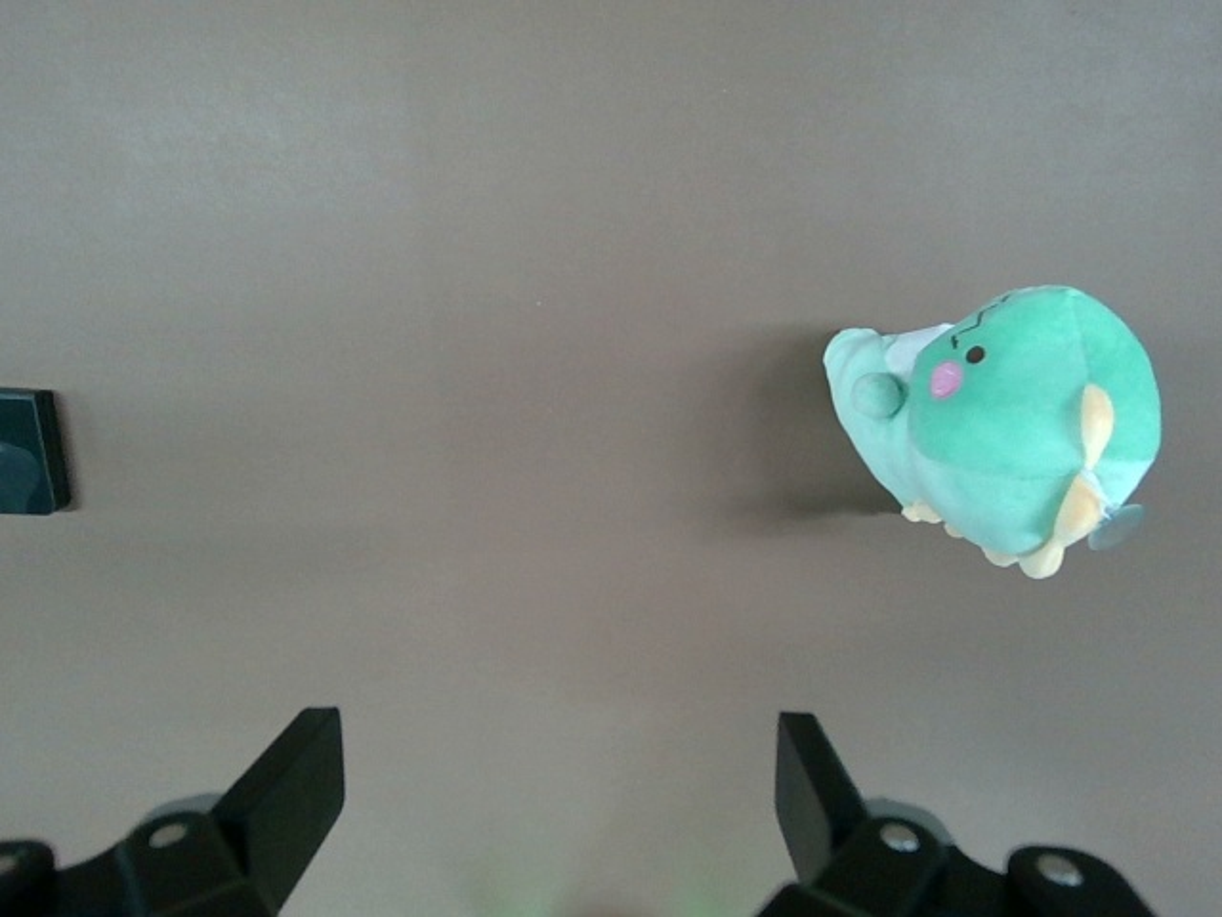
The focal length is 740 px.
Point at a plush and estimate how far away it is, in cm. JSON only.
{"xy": [1007, 425], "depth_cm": 31.7}
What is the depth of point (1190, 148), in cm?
44.1
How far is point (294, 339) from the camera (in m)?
0.473
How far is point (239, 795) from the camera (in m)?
0.116
